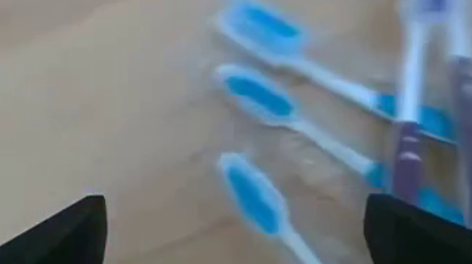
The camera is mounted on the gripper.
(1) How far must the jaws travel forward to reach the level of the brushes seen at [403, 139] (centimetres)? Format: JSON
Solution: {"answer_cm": 5.4}
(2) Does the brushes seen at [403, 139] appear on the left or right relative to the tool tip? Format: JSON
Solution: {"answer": "right"}
